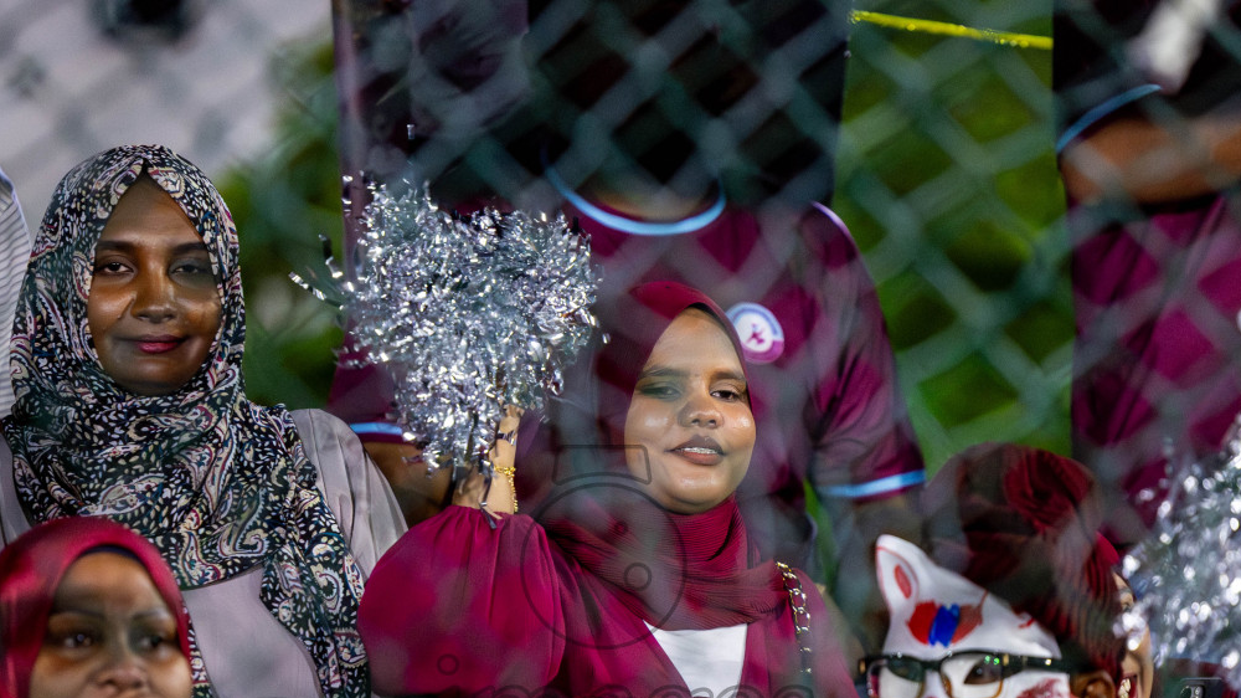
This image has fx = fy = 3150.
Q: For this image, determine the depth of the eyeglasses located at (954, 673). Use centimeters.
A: 316.6 centimeters
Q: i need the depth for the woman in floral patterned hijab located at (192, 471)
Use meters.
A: 3.181 meters
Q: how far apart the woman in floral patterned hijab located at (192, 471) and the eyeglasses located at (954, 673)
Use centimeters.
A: 79.5 centimeters
